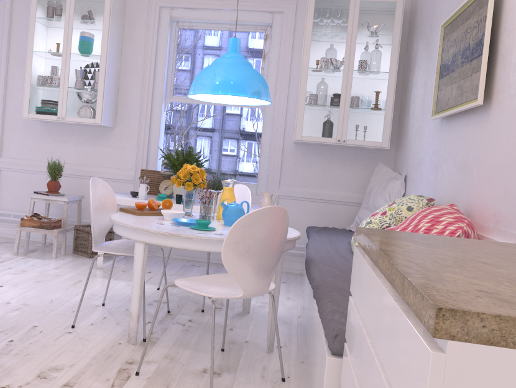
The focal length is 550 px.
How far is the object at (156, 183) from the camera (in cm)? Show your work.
Edges: (140, 175), (171, 175)
Physical size ~ 30.1 cm
Size in pixels = 171 - 140 = 31 px
Depth = focal length * physical size / size in pixels = 550 * 30.1 / 31 = 534.0 cm
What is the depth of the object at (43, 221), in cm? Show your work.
Edges: (20, 219), (61, 224)
Physical size ~ 37.9 cm
Size in pixels = sqrt((61 - 20)**2 + (224 - 219)**2) = 41 px
Depth = focal length * physical size / size in pixels = 550 * 37.9 / 41 = 508.4 cm
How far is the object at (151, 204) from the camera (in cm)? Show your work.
Edges: (134, 204), (173, 204)
Physical size ~ 24.8 cm
Size in pixels = 173 - 134 = 39 px
Depth = focal length * physical size / size in pixels = 550 * 24.8 / 39 = 349.7 cm
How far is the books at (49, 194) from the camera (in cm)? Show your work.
Edges: (34, 192), (64, 195)
Physical size ~ 29.3 cm
Size in pixels = sqrt((64 - 34)**2 + (195 - 192)**2) = 30 px
Depth = focal length * physical size / size in pixels = 550 * 29.3 / 30 = 537.2 cm
